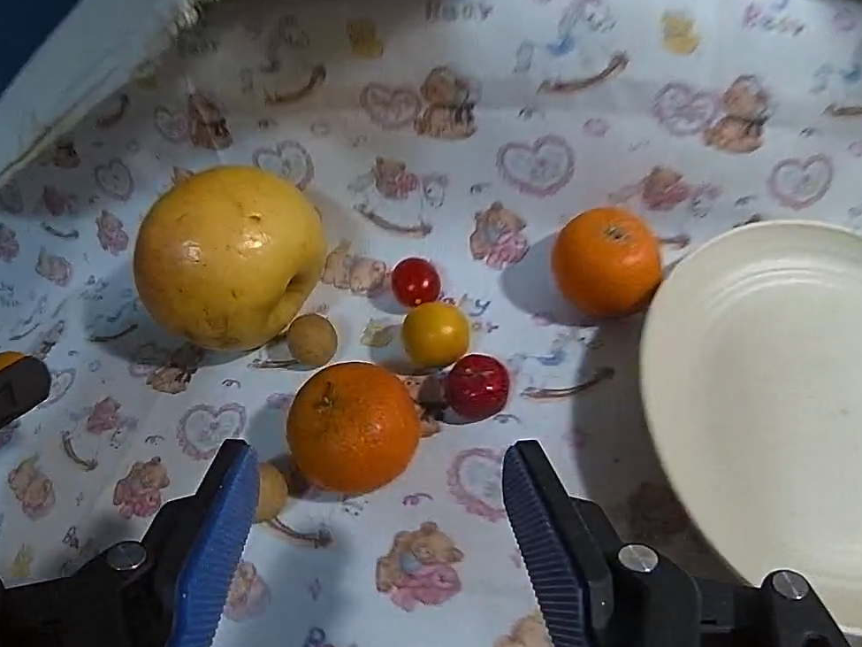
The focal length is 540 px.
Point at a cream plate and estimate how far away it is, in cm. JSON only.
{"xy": [831, 422], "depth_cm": 15.6}
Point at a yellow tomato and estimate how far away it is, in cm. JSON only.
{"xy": [435, 334], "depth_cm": 22.1}
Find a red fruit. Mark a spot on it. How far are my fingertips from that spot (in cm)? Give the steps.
Where the fingertips would meet: at (383, 460), depth ≈ 12.9 cm
Red fruit: at (479, 384), depth ≈ 20.3 cm
Ahead = object depth − fingertip depth = 20.3 − 12.9 = 7.4 cm
Right of the fingertips ≈ 3.7 cm
Down from the fingertips ≈ -0.8 cm
Straight-line distance = √(ahead² + right² + down²) = √(7.4² + 3.7² + (-0.8)²) = 8.3 cm
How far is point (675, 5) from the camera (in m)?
0.16
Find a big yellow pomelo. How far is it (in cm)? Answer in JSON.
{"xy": [227, 267], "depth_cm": 21.5}
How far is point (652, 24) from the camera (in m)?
0.17
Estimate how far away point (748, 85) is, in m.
0.17
